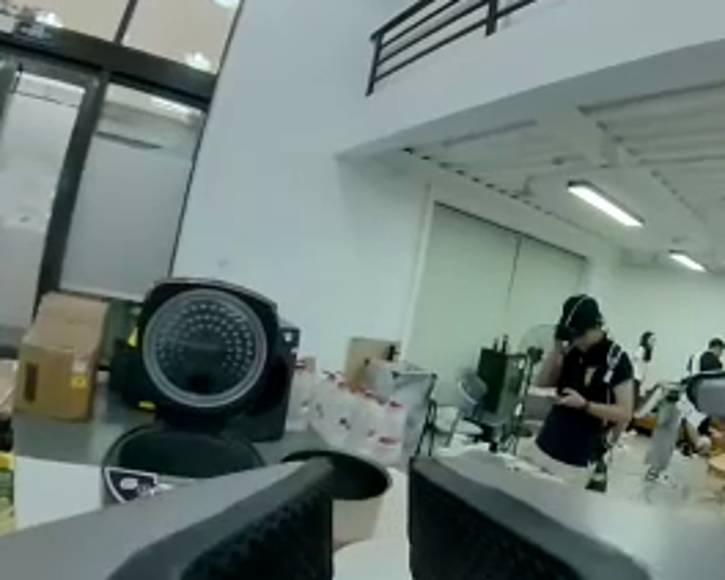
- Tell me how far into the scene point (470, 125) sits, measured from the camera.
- Looks like 2453 mm.
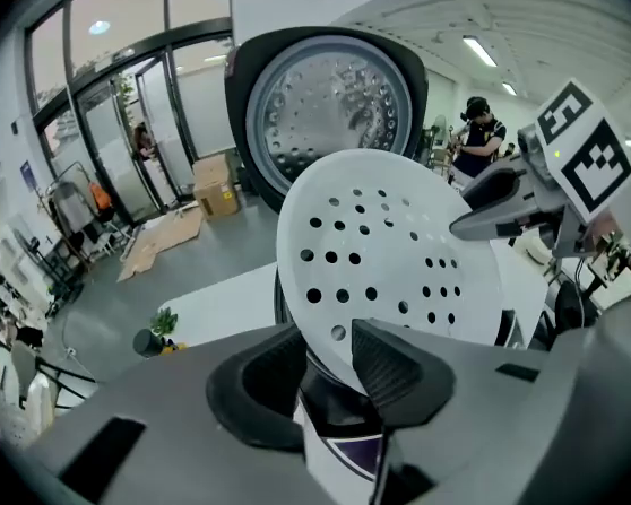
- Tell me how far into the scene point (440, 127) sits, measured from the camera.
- Looks like 3041 mm.
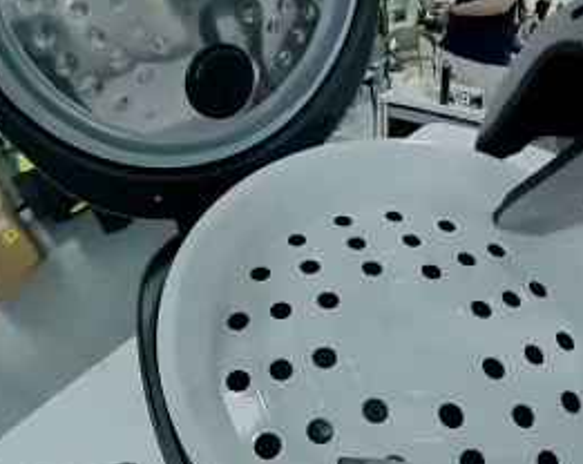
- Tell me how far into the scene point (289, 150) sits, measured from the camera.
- Looks like 245 mm.
